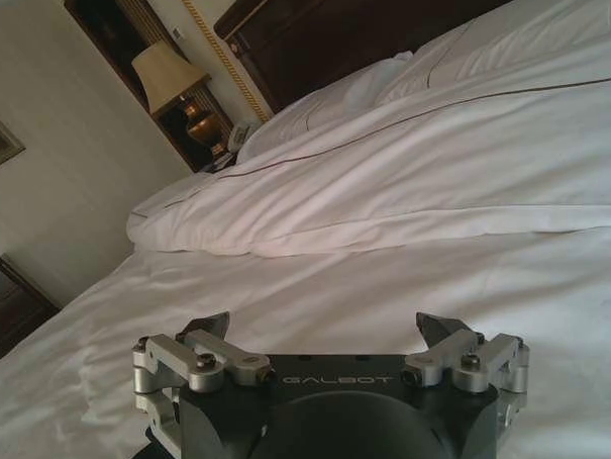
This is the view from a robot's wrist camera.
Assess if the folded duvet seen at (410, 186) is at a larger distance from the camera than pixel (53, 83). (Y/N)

N

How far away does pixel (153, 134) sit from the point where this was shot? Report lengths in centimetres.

349.0cm

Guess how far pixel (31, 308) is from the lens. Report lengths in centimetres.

261.8cm

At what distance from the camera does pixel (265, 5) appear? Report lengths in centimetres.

171.3cm

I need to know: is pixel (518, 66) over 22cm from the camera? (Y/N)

Y

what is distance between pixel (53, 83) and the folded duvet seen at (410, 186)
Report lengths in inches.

137.0in

